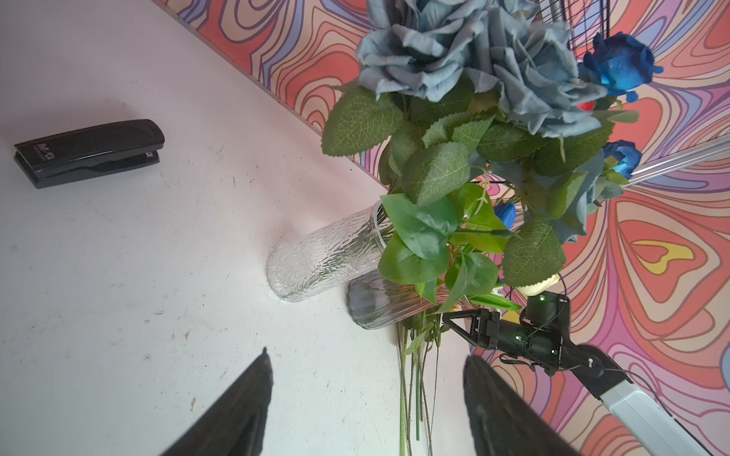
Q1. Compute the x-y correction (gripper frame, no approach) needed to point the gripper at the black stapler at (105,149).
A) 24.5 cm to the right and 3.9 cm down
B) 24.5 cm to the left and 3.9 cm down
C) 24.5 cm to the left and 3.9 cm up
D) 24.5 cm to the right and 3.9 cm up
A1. C

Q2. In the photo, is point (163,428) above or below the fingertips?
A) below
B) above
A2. A

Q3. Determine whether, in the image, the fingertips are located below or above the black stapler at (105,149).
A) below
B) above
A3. A

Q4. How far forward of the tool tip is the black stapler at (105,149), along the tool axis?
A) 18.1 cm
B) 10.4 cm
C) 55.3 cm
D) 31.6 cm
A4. A

